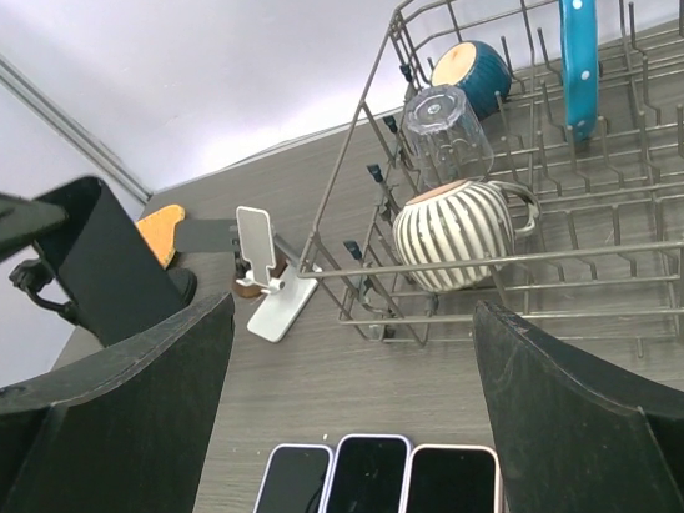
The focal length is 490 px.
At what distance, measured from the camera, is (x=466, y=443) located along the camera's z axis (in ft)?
1.317

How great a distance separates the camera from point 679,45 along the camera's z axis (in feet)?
1.789

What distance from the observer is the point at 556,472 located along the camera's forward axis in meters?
0.085

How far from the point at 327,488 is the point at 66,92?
87.8 centimetres

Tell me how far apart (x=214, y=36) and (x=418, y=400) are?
2.090 feet

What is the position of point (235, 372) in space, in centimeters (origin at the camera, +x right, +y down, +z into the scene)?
(-12.9, 14.0, 59.7)

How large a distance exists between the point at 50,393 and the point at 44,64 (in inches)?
40.00

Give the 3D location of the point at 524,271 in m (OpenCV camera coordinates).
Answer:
(0.178, 0.015, 0.469)

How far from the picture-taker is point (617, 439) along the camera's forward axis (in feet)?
0.212

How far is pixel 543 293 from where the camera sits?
17.62 inches

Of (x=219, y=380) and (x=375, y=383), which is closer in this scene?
(x=219, y=380)

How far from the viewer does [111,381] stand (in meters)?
0.084

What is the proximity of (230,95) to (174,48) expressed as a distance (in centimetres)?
11.4

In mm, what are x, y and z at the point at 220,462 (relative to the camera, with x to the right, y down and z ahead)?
(-129, 219, 523)

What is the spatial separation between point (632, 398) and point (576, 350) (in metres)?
0.025

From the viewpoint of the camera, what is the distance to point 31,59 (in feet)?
2.896

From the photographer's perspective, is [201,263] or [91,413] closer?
[91,413]

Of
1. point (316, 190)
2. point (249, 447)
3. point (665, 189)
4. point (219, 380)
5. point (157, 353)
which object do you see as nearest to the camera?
point (157, 353)

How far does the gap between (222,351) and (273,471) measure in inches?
14.72

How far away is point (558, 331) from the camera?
41.7 cm

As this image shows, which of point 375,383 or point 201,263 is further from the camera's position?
point 201,263

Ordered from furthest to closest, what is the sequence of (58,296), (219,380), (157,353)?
1. (58,296)
2. (219,380)
3. (157,353)

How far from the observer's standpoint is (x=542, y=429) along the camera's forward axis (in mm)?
92
